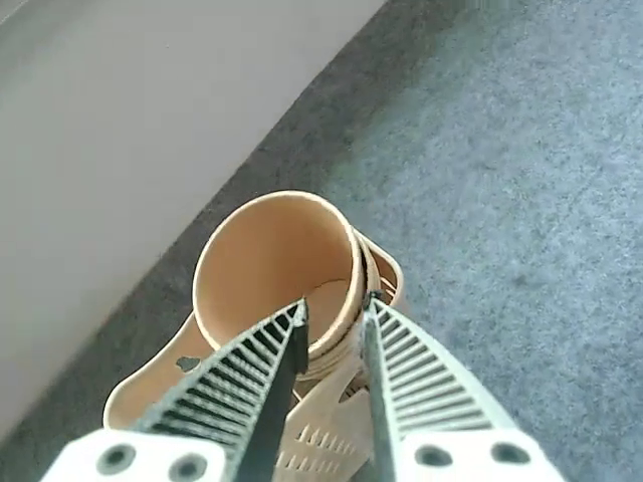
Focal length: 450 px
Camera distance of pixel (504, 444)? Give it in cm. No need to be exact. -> 8 centimetres
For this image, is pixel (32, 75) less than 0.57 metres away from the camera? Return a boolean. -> true
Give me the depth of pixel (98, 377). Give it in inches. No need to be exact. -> 17 inches
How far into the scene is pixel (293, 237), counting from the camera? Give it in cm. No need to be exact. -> 23 centimetres
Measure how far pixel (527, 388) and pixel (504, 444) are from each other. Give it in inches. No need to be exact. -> 10 inches
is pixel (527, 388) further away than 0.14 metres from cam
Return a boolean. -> true
